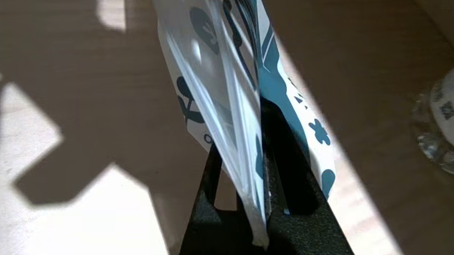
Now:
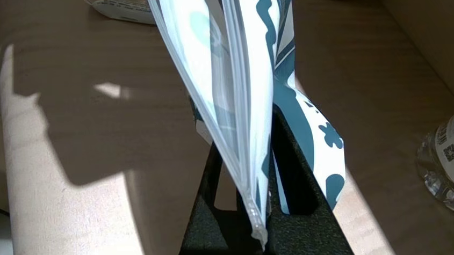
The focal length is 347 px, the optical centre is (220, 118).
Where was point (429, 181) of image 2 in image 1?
[424, 144]
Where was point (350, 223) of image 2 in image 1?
[337, 193]
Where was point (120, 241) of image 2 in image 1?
[76, 224]
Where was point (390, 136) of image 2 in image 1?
[382, 96]
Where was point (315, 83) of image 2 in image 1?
[299, 41]
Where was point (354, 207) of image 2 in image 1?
[341, 175]
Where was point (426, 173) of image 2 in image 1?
[422, 134]
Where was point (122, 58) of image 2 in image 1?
[78, 22]
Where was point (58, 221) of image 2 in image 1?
[5, 205]
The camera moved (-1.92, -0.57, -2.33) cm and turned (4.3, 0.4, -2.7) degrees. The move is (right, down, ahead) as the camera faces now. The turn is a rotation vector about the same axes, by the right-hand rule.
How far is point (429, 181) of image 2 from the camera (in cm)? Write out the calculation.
Match in image 1: (424, 144)
Lens distortion: small
Corrected for the turn = (424, 144) rotated by (-4.3, -0.4, 2.7) degrees = (421, 180)
Parallax in x = 421 − 429 = -8 px, too small to triangulate
Depth ≈ 24.3 cm
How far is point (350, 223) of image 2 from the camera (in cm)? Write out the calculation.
Match in image 1: (337, 193)
Lens distortion: small
Corrected for the turn = (337, 193) rotated by (-4.3, -0.4, 2.7) degrees = (332, 226)
Parallax in x = 332 − 350 = -18 px
Pixels from centre = 332 − 220 = 112 px
Depth = (focal length × move right − pixels from centre × move ahead) / parallax = (347 × (-1.92) − 112 × (-2.33)) / (-18) = (-666.24 − (-260.96)) / (-18) = -405.28 / (-18) = 22.5 cm
